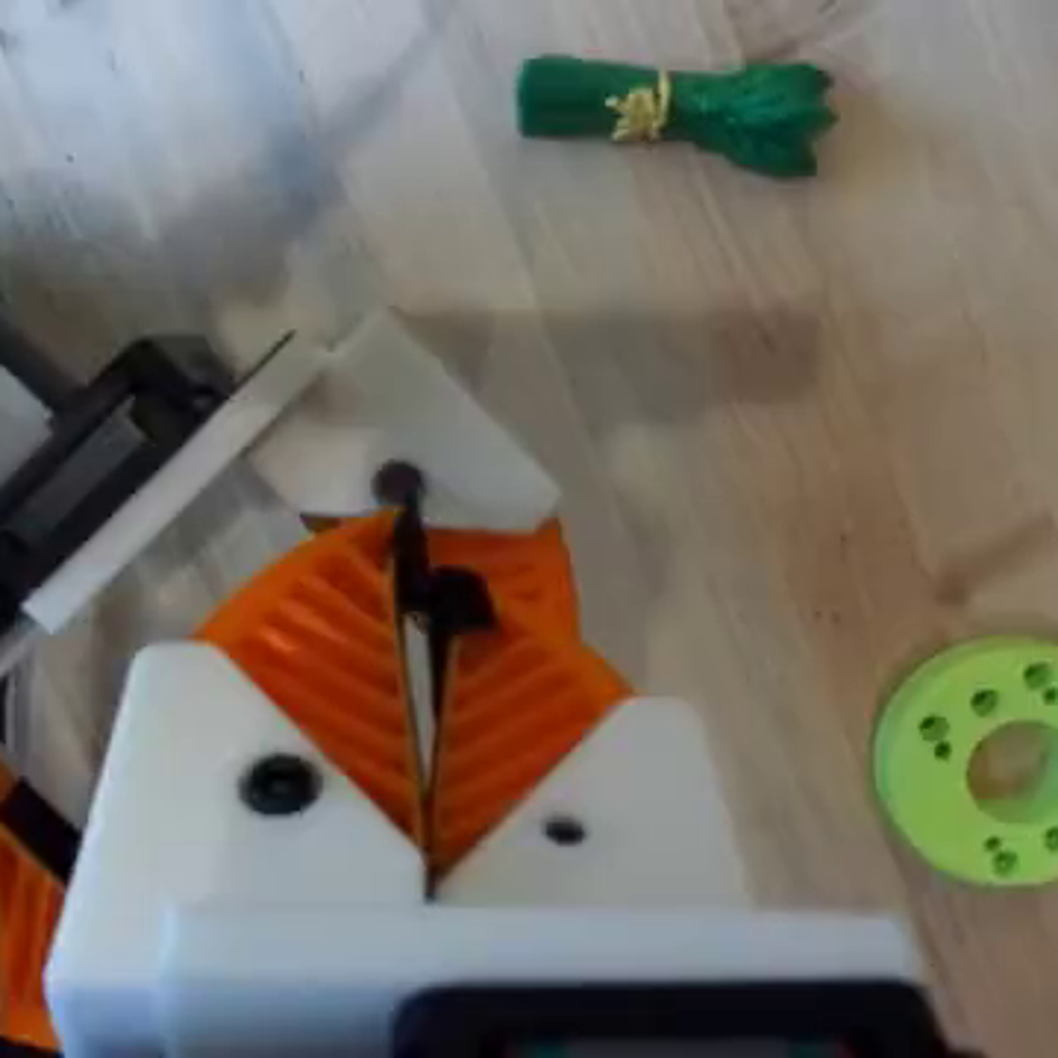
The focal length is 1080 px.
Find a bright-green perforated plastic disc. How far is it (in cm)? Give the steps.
Pixel: (1018, 836)
Endpoints: (1012, 639), (1012, 886)
Apparent size = 886 − 639 = 247 px
True size ≈ 8.9 cm
Depth = focal length × true size / apparent size = 1080 × 8.9 / 247 = 38.9 cm
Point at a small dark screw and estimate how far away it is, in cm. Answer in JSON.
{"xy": [280, 789], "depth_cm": 14.1}
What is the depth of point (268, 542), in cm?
39.0
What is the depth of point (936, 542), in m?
0.38
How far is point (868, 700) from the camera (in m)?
0.39
